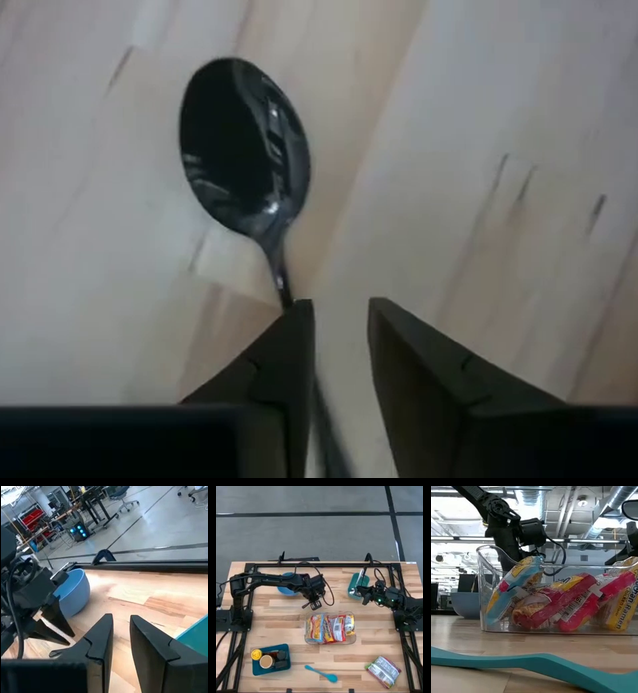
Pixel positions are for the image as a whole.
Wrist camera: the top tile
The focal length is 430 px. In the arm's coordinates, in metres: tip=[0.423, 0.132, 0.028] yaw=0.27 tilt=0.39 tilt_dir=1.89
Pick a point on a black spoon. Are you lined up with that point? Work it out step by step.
Black spoon: pixel (244, 140)
Where the gripper would land: (339, 306)
Gap right in the picture ≈ -0.028 m
Gap up in the picture ≈ 0.048 m
Picture right, in the arm's axes = (cos(yaw), sin(yaw)) = (cos(0.27), sin(0.27)) = (0.964, 0.267)
Picture up, in the arm's axes = (-sin(yaw), cos(yaw)) = (-0.267, 0.964)
Move = gap right × picture right + gap up × picture up = -0.028 × (0.964, 0.267) + 0.048 × (-0.267, 0.964) = (-0.040, 0.039) m
New position = tip + move = (0.423, 0.132) + (-0.040, 0.039) = (0.383, 0.171) m
Distance to move = √((-0.040)² + 0.039²) = 0.056 m
Lined up (within 0.02 m)? 0.056 ≥ 0.02, so no
